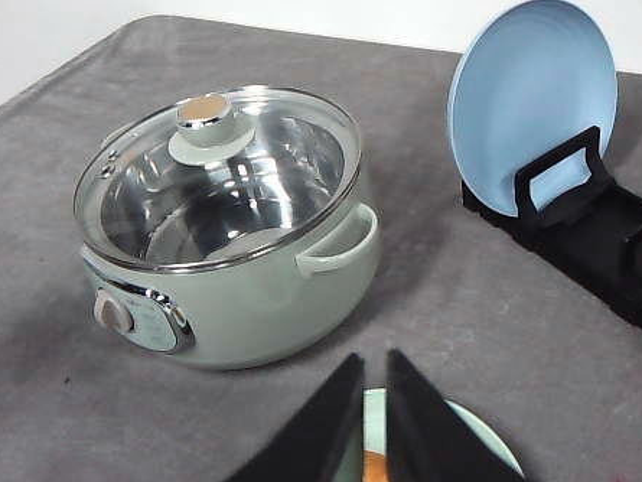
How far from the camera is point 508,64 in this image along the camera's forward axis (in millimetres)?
581

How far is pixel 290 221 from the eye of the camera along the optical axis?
0.637 meters

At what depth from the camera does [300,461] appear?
8.6cm

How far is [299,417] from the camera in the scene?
0.099m

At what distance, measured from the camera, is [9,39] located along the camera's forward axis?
1.452 meters

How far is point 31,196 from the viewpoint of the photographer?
81.4 cm

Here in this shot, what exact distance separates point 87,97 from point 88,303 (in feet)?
1.408

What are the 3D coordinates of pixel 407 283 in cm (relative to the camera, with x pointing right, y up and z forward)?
(8.0, -4.0, 60.3)

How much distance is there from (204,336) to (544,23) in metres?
0.404

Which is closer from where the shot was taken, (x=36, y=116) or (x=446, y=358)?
(x=446, y=358)

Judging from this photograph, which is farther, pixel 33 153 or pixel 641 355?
pixel 33 153

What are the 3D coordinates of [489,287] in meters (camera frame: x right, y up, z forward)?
(0.153, -0.043, 0.582)

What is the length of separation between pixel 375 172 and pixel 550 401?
33.3 centimetres

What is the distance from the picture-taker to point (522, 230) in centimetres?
60.1

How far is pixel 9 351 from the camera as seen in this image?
0.635 meters

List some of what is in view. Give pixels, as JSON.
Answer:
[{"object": "green plate", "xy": [481, 432]}]

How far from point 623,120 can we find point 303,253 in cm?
45.2

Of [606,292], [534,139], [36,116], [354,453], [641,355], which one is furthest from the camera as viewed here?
[36,116]
